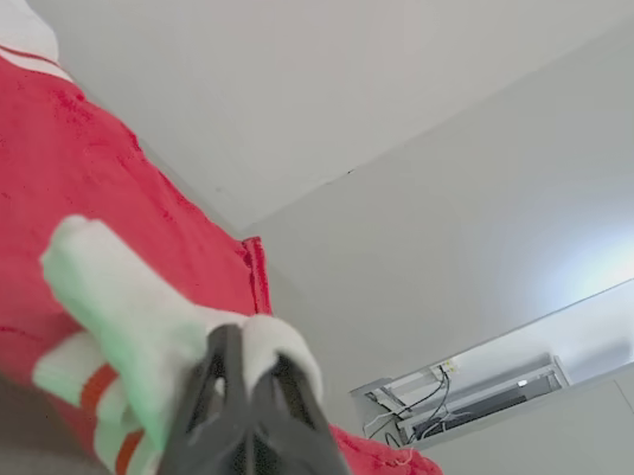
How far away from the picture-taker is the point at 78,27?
590 millimetres

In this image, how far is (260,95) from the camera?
28.38 inches

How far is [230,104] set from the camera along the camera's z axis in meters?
0.725

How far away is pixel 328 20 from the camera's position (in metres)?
0.655

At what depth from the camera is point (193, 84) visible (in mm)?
688

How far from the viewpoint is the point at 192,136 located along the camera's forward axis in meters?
0.756

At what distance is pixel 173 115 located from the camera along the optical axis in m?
0.718
